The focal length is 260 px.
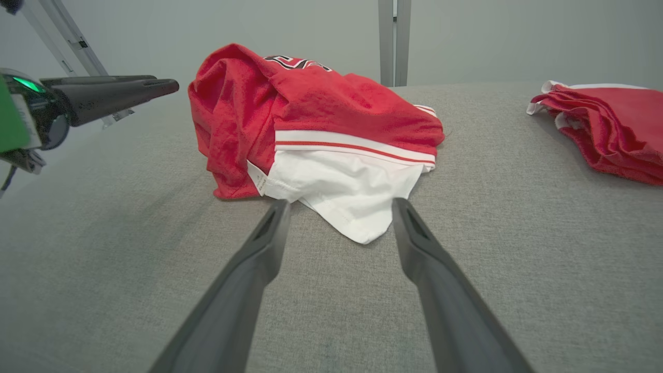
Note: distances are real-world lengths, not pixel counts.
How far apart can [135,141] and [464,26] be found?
0.753 m

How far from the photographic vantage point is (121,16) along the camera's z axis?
0.748m

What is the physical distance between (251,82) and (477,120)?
270 millimetres

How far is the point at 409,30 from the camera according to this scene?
2.106 ft

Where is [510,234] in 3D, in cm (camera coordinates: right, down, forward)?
(14.3, 3.9, 19.9)

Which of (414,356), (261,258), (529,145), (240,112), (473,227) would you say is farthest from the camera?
(529,145)

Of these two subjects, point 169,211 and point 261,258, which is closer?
point 261,258

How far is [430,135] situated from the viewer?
268 millimetres

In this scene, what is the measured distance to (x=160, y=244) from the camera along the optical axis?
0.251m

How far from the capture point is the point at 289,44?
2.356ft

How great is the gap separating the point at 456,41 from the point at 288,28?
1.448 ft

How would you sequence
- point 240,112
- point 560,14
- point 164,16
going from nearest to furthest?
1. point 240,112
2. point 560,14
3. point 164,16

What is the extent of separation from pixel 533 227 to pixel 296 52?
719 millimetres

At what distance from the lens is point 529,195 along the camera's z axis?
0.727 ft

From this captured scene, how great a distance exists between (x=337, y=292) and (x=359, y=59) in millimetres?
681

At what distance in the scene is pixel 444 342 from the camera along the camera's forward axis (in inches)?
2.40

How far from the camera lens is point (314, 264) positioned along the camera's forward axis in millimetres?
209

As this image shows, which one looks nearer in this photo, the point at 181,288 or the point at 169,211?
the point at 181,288

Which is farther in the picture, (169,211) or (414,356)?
(169,211)

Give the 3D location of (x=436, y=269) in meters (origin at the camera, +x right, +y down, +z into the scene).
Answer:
(0.031, 0.025, 0.074)

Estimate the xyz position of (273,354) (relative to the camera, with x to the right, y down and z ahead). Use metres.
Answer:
(-0.040, 0.119, 0.177)

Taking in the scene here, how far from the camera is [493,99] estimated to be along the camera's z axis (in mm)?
359

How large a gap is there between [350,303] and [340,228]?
61 mm
